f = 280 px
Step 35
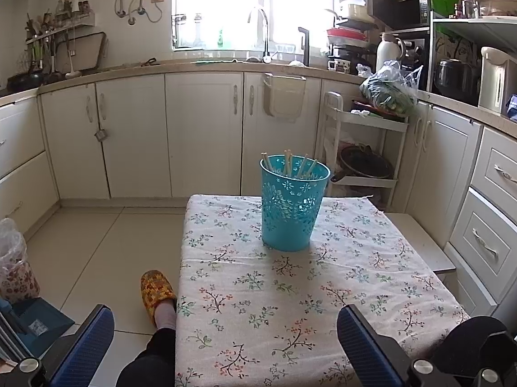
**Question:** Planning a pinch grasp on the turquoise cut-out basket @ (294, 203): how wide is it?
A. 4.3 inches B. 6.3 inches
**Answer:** A. 4.3 inches

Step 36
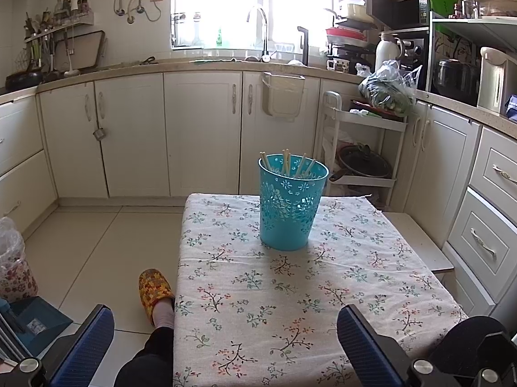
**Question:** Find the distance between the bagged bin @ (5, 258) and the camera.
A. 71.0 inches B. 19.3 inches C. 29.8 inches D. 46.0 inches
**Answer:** C. 29.8 inches

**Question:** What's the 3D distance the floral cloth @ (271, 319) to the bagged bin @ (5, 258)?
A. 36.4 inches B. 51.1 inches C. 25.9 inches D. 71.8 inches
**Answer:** A. 36.4 inches

